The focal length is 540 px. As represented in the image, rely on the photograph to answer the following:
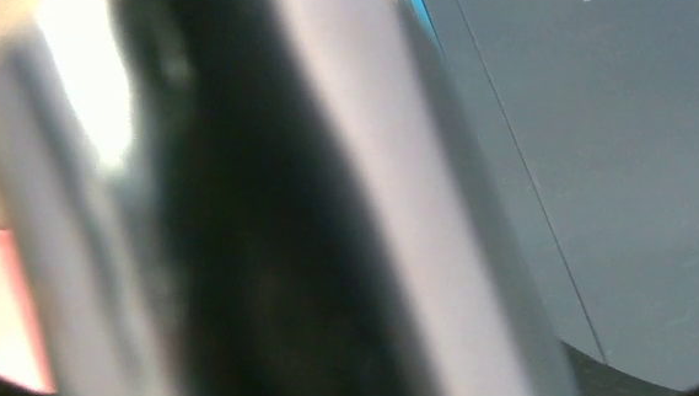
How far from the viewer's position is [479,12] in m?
0.248

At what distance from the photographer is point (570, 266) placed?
0.205 metres

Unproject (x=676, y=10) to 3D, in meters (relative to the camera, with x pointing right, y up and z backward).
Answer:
(0.148, 0.085, -0.236)

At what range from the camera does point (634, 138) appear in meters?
0.219

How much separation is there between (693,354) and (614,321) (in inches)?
1.19

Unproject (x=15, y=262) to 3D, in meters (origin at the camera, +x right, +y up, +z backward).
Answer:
(-0.171, -0.033, -0.280)

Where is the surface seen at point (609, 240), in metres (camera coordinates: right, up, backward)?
(0.104, -0.017, -0.206)

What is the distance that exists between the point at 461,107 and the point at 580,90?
52 mm

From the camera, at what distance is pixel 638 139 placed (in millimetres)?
218

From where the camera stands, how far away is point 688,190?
8.21 inches

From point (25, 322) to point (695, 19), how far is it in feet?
1.145

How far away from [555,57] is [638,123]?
0.046 meters

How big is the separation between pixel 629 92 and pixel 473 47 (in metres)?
0.071

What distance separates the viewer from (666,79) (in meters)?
0.226

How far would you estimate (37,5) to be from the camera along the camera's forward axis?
341 mm

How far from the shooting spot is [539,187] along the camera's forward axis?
0.217 m

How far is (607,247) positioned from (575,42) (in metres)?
0.095

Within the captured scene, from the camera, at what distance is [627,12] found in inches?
9.39
